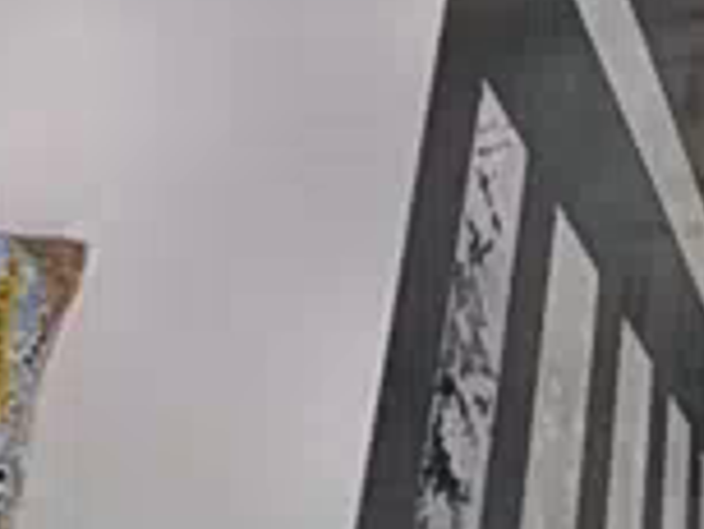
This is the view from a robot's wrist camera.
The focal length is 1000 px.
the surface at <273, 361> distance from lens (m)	0.5
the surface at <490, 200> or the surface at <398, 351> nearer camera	surface at <398, 351>
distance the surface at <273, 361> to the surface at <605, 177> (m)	3.7
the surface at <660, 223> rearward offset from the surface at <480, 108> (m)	2.1
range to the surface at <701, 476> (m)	5.6
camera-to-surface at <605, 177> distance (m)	4.0
